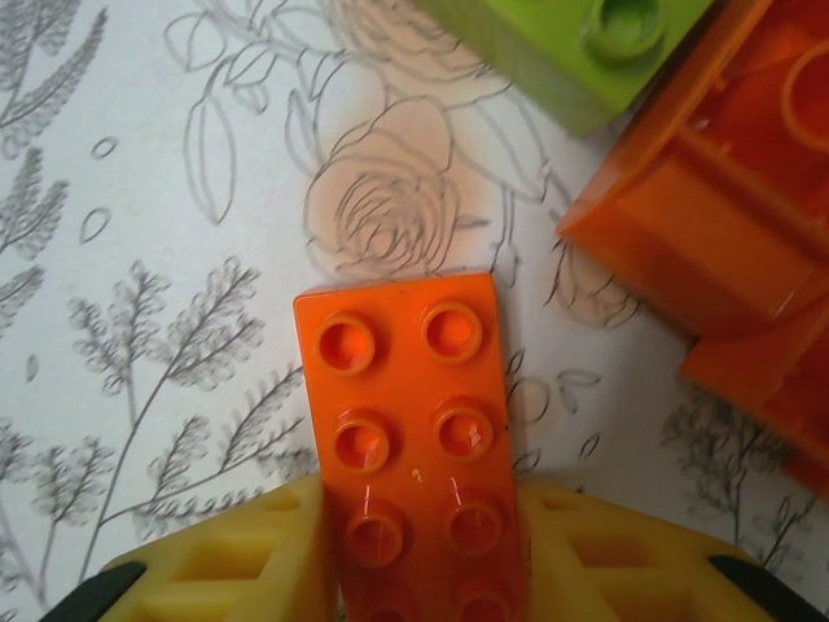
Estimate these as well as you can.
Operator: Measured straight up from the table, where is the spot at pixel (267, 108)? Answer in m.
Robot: 0.000 m
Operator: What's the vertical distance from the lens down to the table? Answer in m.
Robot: 0.088 m
